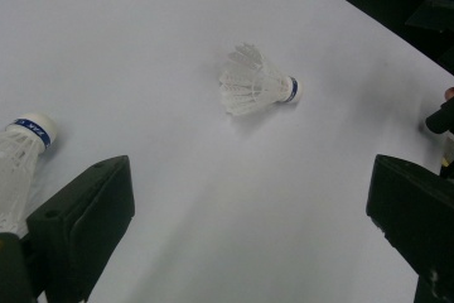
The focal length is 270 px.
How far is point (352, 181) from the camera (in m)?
0.26
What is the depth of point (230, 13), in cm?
32.7
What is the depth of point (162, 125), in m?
0.23
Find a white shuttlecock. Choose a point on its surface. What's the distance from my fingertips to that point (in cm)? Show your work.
Where the fingertips would meet: pixel (248, 167), depth ~ 11.2 cm
White shuttlecock: pixel (242, 76), depth ~ 26.6 cm
Ahead = object depth - fingertip depth = 26.6 - 11.2 = 15.4 cm
Right of the fingertips ~ 0.9 cm
Down from the fingertips ~ -7.9 cm
Straight-line distance = sqrt(ahead**2 + right**2 + down**2) = sqrt(15.4**2 + 0.9**2 + (-7.9)**2) = 17.3 cm
